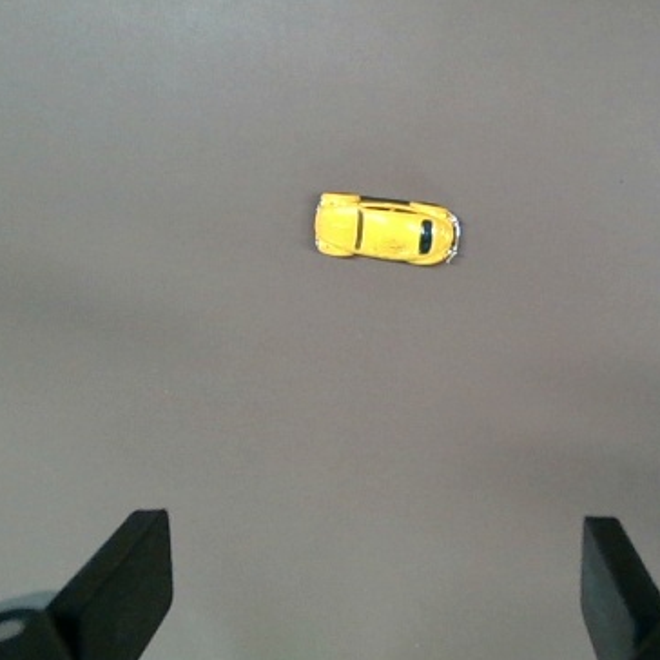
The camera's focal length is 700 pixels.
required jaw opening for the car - 4 centimetres
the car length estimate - 11 centimetres
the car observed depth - 52 centimetres
